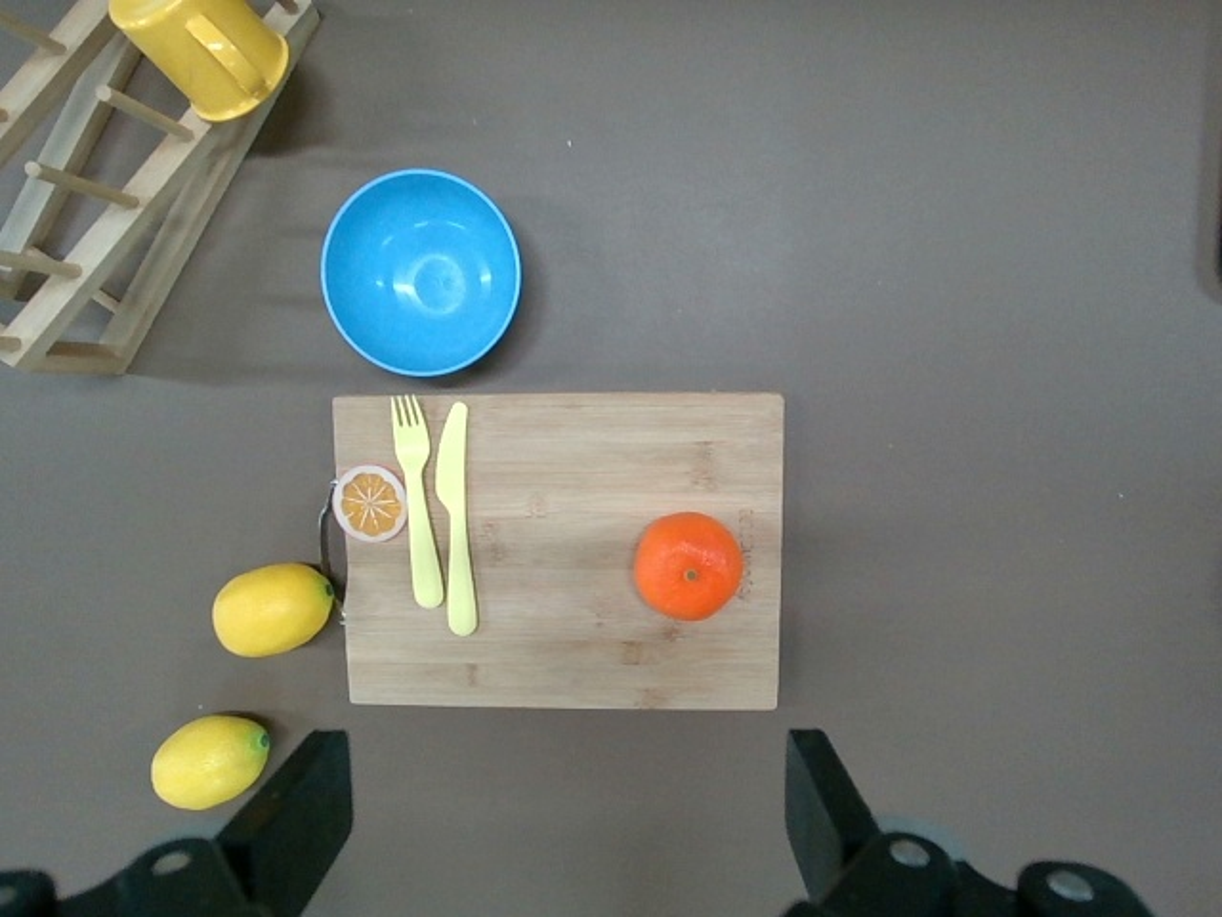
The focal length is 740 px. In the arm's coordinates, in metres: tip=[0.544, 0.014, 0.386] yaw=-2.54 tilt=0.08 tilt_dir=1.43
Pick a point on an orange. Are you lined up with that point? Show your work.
Orange: pixel (690, 558)
Going straight down, the gripper lands at: (633, 473)
Gap right in the image ≈ 0.038 m
Gap up in the image ≈ -0.048 m
Image right, in the arm's axes = (cos(yaw), sin(yaw)) = (cos(-2.54), sin(-2.54)) = (-0.824, -0.566)
Image up, in the arm's axes = (-sin(yaw), cos(yaw)) = (0.566, -0.824)
Move = gap right * image right + gap up * image up = 0.038 * (-0.824, -0.566) + (-0.048) * (0.566, -0.824) = (-0.058, 0.018) m
Target = tip + move = (0.544, 0.014) + (-0.058, 0.018) = (0.486, 0.032) m
Distance to move = sqrt((-0.058)^2 + 0.018^2) = 0.061 m
Lined up (within 0.02 m)? 0.061 >= 0.02, so no
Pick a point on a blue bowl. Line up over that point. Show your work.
Blue bowl: pixel (422, 266)
Going straight down, the gripper lands at: (633, 473)
Gap right in the image ≈ -0.146 m
Gap up in the image ≈ 0.151 m
Image right, in the arm's axes = (cos(yaw), sin(yaw)) = (cos(-2.54), sin(-2.54)) = (-0.824, -0.566)
Image up, in the arm's axes = (-sin(yaw), cos(yaw)) = (0.566, -0.824)
Move = gap right * image right + gap up * image up = -0.146 * (-0.824, -0.566) + 0.151 * (0.566, -0.824) = (0.206, -0.042) m
Target = tip + move = (0.544, 0.014) + (0.206, -0.042) = (0.750, -0.028) m
Distance to move = sqrt(0.206^2 + (-0.042)^2) = 0.210 m
Lined up before the move (within 0.02 m)? 0.210 >= 0.02, so no
